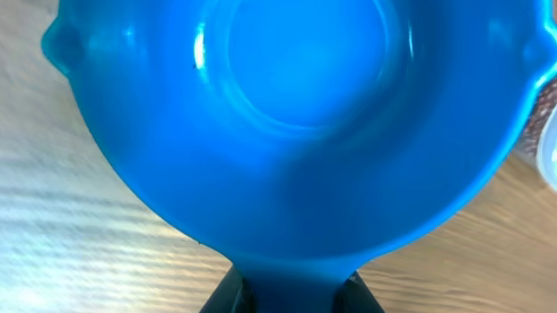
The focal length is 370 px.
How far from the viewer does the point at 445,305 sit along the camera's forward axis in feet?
1.333

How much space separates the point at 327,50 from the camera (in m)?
0.105

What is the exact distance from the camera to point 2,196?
0.228 m

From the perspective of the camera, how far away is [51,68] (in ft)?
0.703

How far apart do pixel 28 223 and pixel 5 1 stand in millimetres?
130

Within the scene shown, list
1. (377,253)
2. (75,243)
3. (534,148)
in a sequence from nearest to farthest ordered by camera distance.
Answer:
(377,253) < (75,243) < (534,148)

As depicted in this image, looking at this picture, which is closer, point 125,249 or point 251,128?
point 251,128

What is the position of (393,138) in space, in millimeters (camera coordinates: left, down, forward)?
(-32, -5, 100)

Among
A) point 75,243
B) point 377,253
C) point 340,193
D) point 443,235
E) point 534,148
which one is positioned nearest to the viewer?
point 377,253

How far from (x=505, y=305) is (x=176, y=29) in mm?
520

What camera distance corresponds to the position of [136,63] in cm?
9.2

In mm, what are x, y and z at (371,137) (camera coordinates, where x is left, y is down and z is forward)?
(-27, -6, 104)

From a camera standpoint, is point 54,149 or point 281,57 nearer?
point 281,57

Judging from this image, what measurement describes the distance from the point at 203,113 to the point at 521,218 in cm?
42.9

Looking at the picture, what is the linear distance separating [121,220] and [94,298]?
6.3cm

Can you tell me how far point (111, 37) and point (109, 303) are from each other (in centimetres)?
24.6

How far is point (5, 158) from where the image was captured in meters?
0.222

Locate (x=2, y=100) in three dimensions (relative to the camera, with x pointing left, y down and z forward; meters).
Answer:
(0.154, -0.032, 0.212)

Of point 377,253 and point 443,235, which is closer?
point 377,253

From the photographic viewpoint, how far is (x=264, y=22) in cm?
10.5

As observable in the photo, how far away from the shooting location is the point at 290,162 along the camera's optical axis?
0.109 m

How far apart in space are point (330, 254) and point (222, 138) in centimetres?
4.8

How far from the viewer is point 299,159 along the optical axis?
0.357ft
